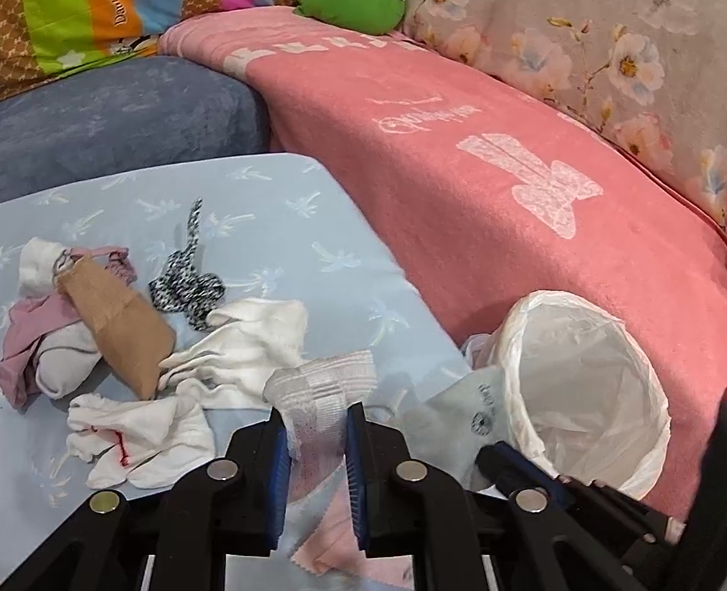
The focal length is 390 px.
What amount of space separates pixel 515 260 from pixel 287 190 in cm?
28.9

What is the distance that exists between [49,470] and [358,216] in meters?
0.40

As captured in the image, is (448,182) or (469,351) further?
(448,182)

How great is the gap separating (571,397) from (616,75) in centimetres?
80.0

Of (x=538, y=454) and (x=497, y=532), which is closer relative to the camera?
(x=497, y=532)

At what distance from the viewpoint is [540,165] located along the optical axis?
0.58 m

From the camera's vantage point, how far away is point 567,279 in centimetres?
42.6

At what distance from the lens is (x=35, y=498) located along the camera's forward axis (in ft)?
0.55

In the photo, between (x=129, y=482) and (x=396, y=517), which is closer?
(x=396, y=517)

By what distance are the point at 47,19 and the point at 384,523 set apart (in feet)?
3.16

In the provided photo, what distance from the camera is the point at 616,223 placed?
1.735ft

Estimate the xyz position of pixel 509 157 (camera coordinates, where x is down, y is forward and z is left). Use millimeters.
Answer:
(-216, 560, -235)

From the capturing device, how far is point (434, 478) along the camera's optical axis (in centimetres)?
7.5

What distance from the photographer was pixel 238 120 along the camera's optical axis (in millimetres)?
663

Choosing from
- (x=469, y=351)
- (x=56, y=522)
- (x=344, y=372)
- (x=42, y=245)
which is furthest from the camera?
(x=469, y=351)

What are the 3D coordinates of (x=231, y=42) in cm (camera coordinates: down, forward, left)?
(-55.3, 68.5, 27.1)

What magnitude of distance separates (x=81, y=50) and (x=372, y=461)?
3.272ft

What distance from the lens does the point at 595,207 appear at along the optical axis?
21.14 inches

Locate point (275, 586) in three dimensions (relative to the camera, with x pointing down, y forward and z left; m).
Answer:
(0.179, 0.186, 0.049)

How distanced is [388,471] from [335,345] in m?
0.24

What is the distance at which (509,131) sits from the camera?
64.4cm

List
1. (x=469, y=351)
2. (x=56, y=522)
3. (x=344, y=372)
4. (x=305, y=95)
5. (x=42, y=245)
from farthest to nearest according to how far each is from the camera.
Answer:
1. (x=305, y=95)
2. (x=469, y=351)
3. (x=42, y=245)
4. (x=56, y=522)
5. (x=344, y=372)

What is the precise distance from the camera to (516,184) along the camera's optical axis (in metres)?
0.49
